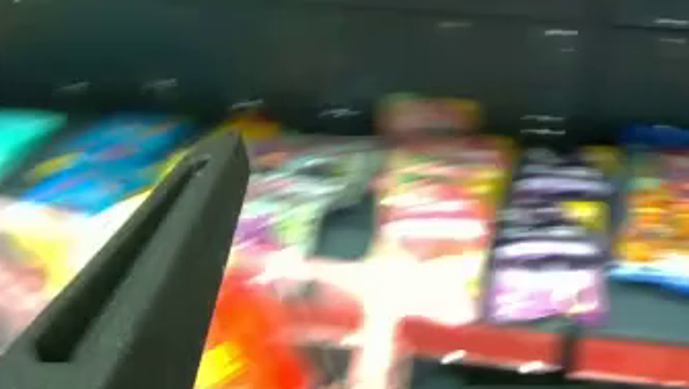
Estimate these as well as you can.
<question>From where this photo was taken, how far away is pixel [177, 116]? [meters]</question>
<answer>approx. 0.967 m</answer>
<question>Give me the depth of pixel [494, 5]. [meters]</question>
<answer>approx. 0.742 m</answer>
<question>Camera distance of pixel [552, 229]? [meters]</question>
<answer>approx. 0.705 m</answer>
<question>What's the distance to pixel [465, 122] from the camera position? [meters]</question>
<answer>approx. 0.861 m</answer>
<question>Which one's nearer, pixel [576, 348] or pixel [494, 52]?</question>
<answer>pixel [576, 348]</answer>
